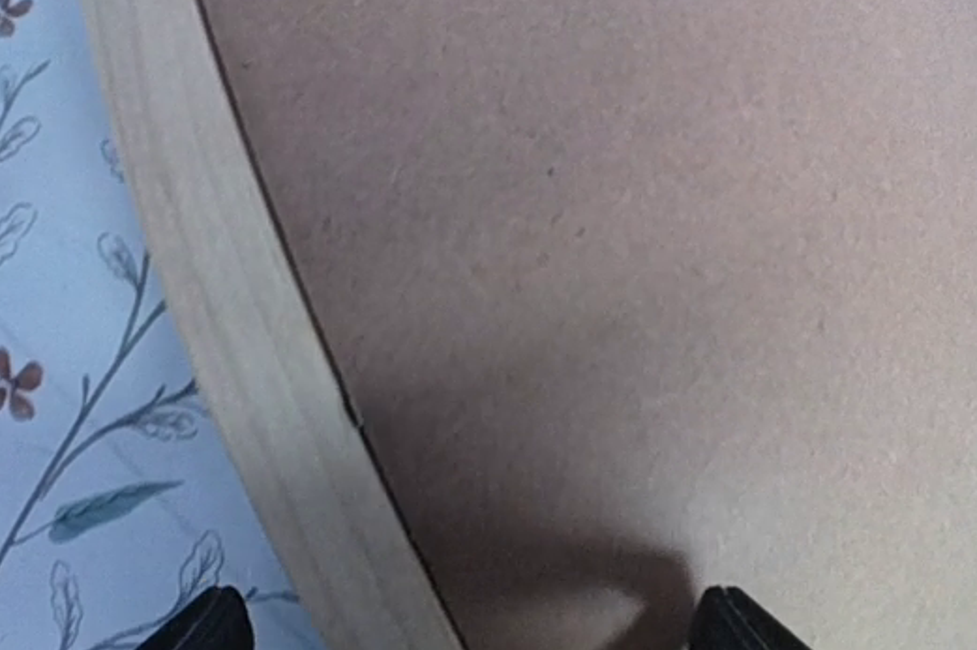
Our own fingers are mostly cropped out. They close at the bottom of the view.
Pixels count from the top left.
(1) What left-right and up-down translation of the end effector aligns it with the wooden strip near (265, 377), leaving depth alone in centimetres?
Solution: Jog 3 centimetres to the left and 4 centimetres up.
